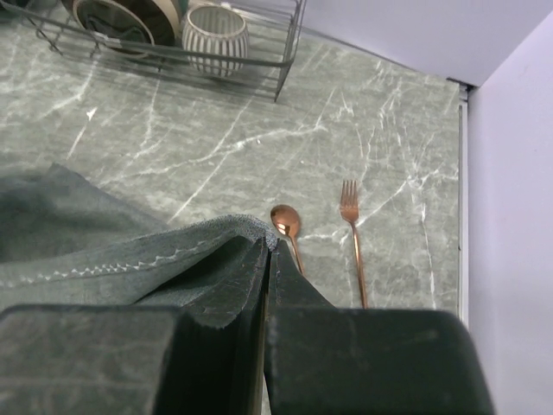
Query: How far from the camera would you say pixel (156, 48) is?
(A) 0.475 meters
(B) 0.991 meters
Result: A
Query: Using depth, how far is the spoon at pixel (285, 221) from pixel (371, 287)?
(A) 0.069 meters
(B) 0.103 meters
(C) 0.152 meters
Result: C
Query: Find which of pixel (107, 233) and pixel (419, 124) lies farther from the camera.
(A) pixel (419, 124)
(B) pixel (107, 233)
Result: A
Query: Give me the range from the camera to the spoon at pixel (285, 221).
(A) 0.488 meters
(B) 0.222 meters
(C) 0.101 meters
(D) 1.072 meters
Result: A
Query: Please estimate how far pixel (441, 150) lies from pixel (156, 48).
(A) 0.303 meters
(B) 0.486 meters
(C) 0.189 meters
(D) 0.780 meters
Result: B
Query: Straight-line distance, pixel (419, 124) to pixel (529, 54)?
(A) 0.088 meters
(B) 0.193 meters
Result: B
